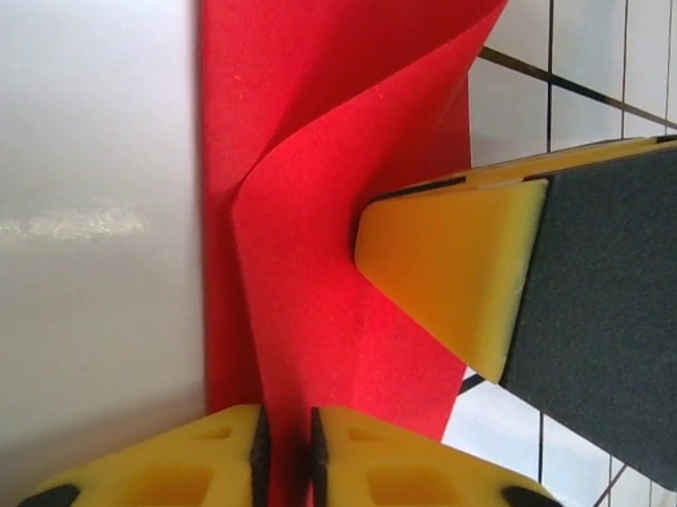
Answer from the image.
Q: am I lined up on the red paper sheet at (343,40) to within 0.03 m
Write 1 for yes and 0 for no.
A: 0
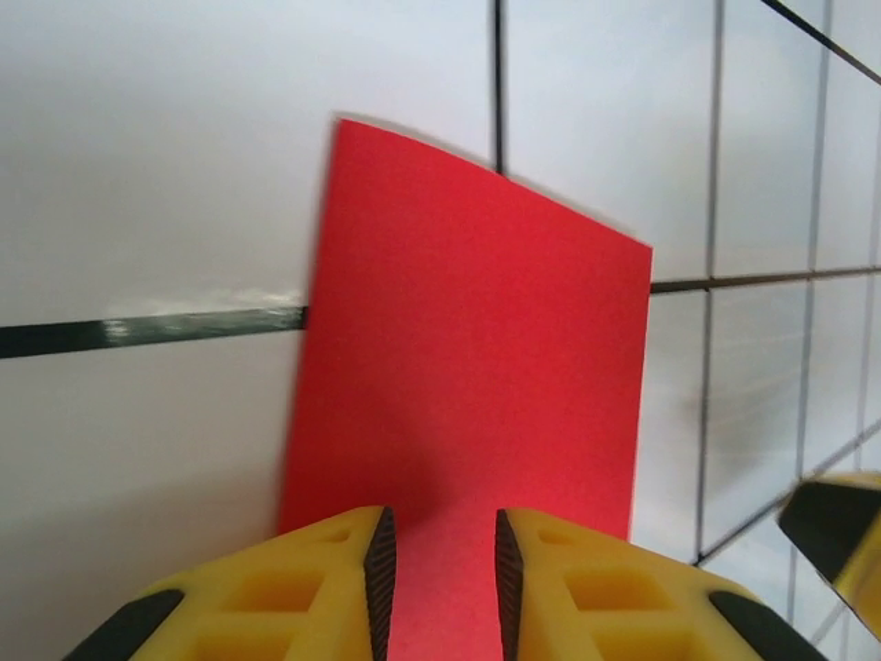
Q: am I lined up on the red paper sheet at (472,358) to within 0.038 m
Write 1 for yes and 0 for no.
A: 1
